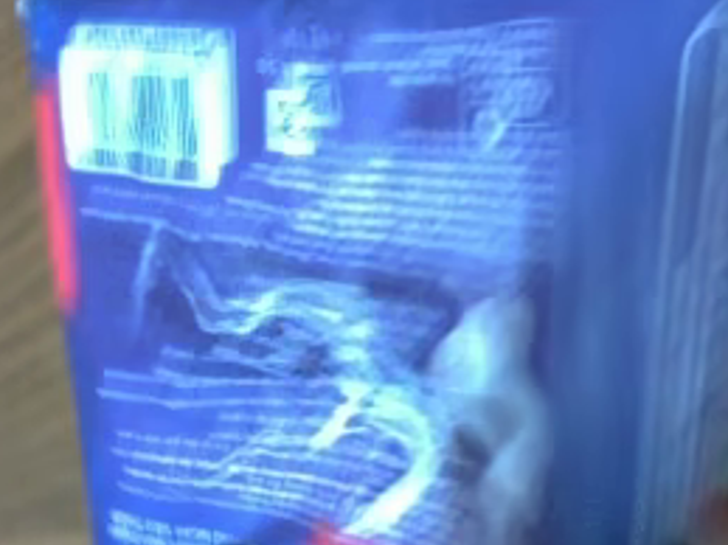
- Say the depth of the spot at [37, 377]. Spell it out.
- twenty-nine centimetres
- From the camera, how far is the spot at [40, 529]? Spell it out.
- thirty-one centimetres
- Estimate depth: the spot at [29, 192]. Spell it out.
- twenty-seven centimetres
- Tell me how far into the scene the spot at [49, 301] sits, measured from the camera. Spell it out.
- twenty-eight centimetres
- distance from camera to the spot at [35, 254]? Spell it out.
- twenty-eight centimetres
